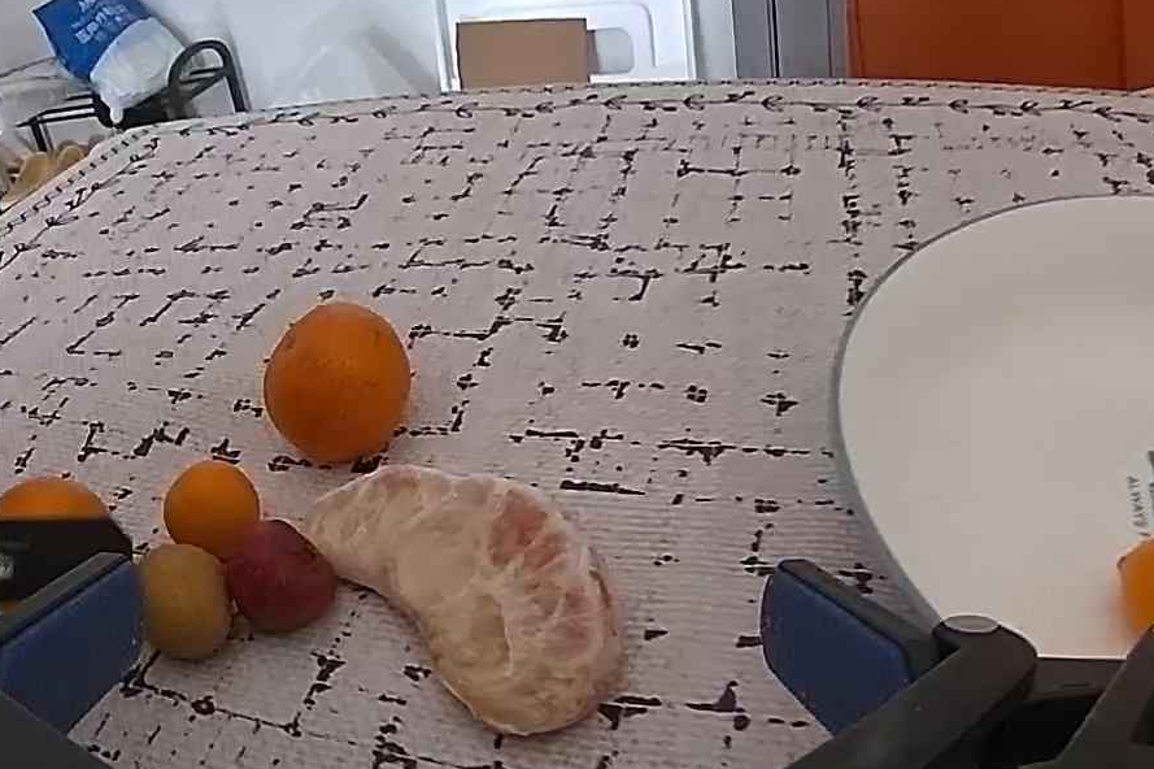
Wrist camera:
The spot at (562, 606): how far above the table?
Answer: about 16 millimetres
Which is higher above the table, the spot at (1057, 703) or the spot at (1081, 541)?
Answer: the spot at (1057, 703)
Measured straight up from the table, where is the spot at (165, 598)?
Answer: about 16 millimetres
